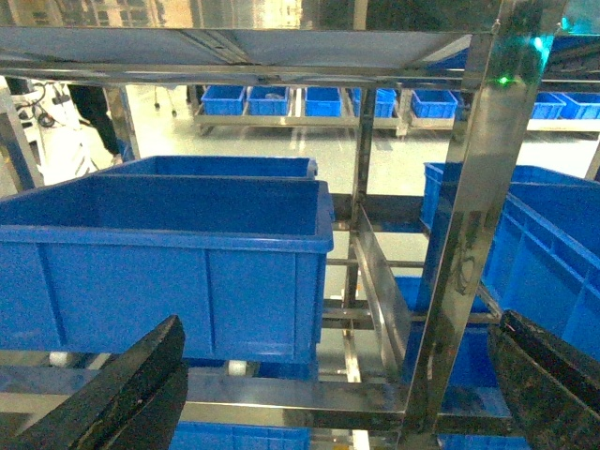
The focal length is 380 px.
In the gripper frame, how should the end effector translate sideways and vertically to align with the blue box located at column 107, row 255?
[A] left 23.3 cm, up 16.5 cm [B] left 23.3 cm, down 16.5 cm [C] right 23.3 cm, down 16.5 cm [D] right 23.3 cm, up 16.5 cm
[B] left 23.3 cm, down 16.5 cm
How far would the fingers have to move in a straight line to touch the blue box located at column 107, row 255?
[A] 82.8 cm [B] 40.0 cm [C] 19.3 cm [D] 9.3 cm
[B] 40.0 cm
